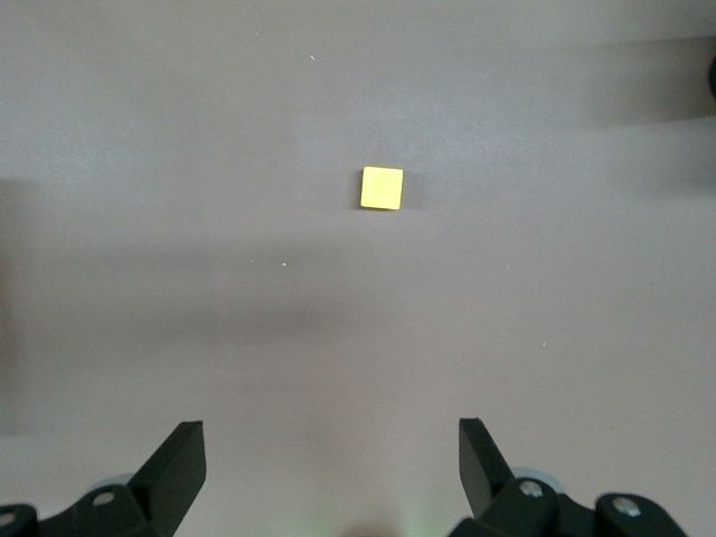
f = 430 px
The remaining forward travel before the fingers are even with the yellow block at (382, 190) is 0.411 m.
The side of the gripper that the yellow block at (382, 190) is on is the right.
